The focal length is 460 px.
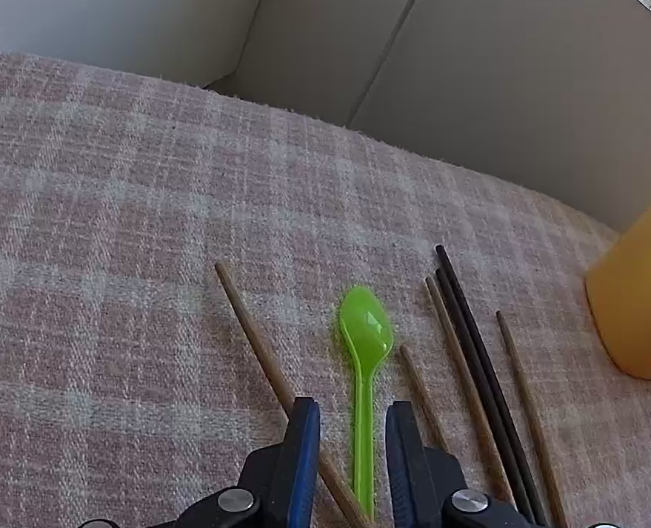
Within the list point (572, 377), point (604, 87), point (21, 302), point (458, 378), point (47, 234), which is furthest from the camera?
point (604, 87)

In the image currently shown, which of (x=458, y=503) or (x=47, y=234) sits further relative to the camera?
(x=47, y=234)

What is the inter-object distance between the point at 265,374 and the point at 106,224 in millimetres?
94

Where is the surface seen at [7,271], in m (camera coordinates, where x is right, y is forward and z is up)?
(-0.127, 0.152, 0.000)

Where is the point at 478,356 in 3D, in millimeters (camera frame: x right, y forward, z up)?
(75, 212, -45)

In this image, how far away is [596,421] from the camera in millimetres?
227

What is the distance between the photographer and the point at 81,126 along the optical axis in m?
0.204

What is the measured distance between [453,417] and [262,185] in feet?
0.478

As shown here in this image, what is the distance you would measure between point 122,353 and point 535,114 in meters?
0.414

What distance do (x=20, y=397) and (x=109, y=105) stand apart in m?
0.159

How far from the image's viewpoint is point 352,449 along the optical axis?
6.53 inches

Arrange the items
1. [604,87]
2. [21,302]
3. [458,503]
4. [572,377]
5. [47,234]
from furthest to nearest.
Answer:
[604,87], [572,377], [47,234], [21,302], [458,503]

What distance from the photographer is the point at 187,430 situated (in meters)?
0.148

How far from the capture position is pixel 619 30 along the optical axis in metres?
0.312

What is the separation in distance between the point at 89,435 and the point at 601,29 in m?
0.466

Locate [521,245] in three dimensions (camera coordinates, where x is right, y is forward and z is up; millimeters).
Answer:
(132, 292, 15)

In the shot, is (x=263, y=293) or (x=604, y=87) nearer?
(x=263, y=293)

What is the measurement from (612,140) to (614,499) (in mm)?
335

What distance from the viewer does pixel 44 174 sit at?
0.182 m

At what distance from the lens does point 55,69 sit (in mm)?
214

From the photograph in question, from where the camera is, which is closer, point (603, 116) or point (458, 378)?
point (458, 378)

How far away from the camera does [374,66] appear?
445mm

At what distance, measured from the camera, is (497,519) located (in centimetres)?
6.6
